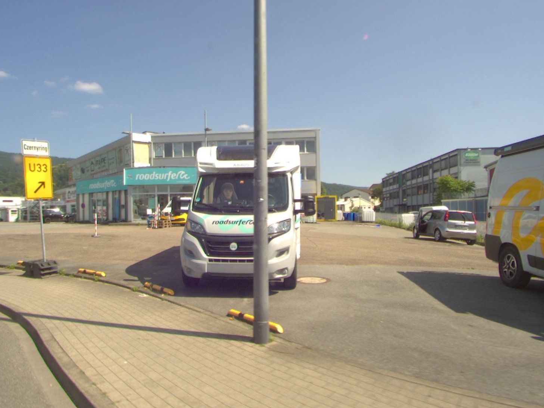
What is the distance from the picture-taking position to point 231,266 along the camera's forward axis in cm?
571

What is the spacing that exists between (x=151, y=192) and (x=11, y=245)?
17.8 metres

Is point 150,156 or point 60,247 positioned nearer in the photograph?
point 60,247

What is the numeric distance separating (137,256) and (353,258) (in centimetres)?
623

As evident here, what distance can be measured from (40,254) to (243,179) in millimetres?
7552

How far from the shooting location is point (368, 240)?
1733cm

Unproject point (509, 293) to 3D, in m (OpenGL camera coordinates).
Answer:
(4.06, -1.48, -6.62)

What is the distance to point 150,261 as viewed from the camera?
9615mm

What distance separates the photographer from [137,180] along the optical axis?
29.6 m

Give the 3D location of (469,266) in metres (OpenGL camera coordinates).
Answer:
(5.10, -1.56, -9.92)

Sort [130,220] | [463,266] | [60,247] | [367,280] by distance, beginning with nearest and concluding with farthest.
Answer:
[367,280]
[463,266]
[60,247]
[130,220]

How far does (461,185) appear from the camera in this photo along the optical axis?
51.2 meters

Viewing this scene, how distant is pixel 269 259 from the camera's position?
3918 mm

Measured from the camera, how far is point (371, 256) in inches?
436

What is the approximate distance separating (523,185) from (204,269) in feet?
18.8

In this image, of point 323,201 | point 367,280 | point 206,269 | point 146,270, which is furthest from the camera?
point 323,201

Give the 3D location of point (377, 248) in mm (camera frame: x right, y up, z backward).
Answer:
(3742, -1551, -13373)

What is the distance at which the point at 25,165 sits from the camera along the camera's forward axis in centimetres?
767

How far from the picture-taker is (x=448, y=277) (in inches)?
311

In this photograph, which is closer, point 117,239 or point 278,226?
point 278,226

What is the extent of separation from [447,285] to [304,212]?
2.91 meters

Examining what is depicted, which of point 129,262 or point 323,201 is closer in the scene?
point 129,262

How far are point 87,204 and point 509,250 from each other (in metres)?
37.0
